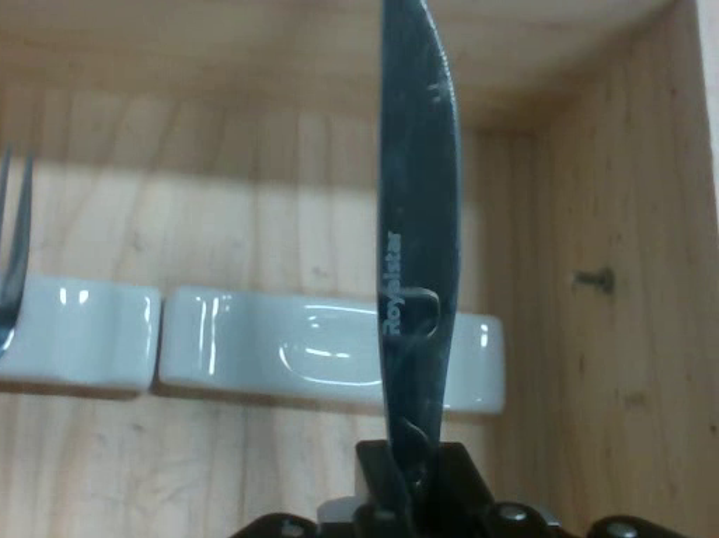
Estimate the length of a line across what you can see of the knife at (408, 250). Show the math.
Real span ≈ 1.6 cm
Endpoints: (379, 250), (459, 252)
Apparent span = √((459 - 379)² + (252 - 250)²) = 80 px
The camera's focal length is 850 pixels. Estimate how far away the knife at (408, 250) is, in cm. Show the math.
Depth = focal length × real span / apparent span = 850 × 1.6 / 80 = 17.0 cm
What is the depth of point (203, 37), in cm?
26.4
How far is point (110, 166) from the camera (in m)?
0.290
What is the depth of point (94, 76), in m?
0.285
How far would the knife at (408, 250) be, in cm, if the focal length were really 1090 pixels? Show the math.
Depth = focal length × real span / apparent span = 1090 × 1.6 / 80 = 21.8 cm
